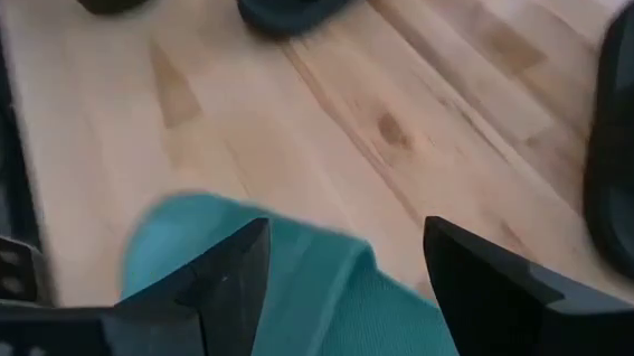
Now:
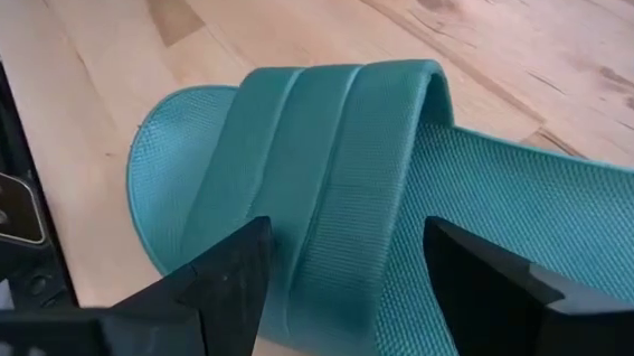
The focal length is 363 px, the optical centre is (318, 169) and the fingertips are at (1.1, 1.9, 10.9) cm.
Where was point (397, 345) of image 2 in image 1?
out of view
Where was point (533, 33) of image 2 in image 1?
[460, 181]
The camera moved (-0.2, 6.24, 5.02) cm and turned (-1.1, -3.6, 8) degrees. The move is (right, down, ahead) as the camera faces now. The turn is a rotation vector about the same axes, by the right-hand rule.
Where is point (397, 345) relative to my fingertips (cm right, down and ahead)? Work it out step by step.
Same point in image 1: out of view, so can't triangulate
Depth by eye: about 11.2 cm
Right of the camera = (x - centre x) * depth / focal length = (397 - 318) * 11.2 / 363 = 2.4 cm
Down from the camera = (y - centre y) * depth / focal length = (345 - 169) * 11.2 / 363 = 5.4 cm
Offset = (right, down, depth) - fingertips = (2.4, 5.4, 11.2) - (1.1, 1.9, 10.9) = (1.3, 3.5, 0.3) cm
Between the fingers? no
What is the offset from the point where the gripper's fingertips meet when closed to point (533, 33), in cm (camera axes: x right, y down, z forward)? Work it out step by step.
Same point in image 1: (460, 181)
Lens distortion: small
With the camera's turn undone = (460, 181) rotated by (1.1, 3.6, -8) degrees = (487, 152)
Parallax in y = 152 - 33 = 119 px
Pixels from centre = 152 - 169 = -17 px
Depth = (focal length * move down - pixels from centre * move ahead) / parallax = (363 * 6.24 - (-17) * 5.02) / 119 = (2265.12 - (-85.34)) / 119 = 2350.46 / 119 = 19.8 cm
Right of the camera: about 11.9 cm
Down from the camera: about -7.5 cm
Offset = (right, down, depth) - fingertips = (11.9, -7.5, 19.8) - (1.1, 1.9, 10.9) = (10.8, -9.4, 8.9) cm
Between the fingers? no
